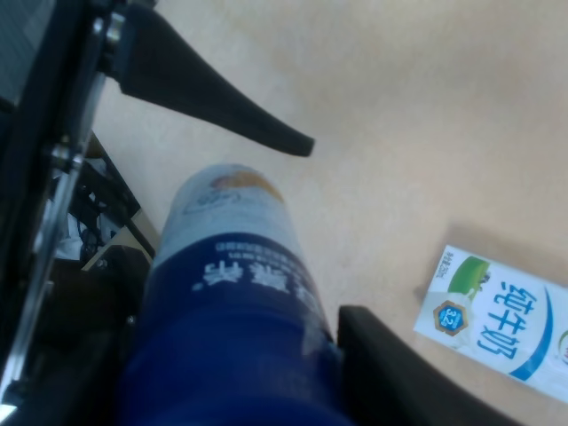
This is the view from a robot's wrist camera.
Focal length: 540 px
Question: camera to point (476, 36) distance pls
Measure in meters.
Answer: 0.454

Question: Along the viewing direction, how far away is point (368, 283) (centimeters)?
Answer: 45.7

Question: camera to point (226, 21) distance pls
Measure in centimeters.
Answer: 61.0

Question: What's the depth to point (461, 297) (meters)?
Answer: 0.380

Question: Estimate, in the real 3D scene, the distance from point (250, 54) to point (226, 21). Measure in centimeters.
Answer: 6.1

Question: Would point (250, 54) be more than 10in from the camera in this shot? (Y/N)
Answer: Y

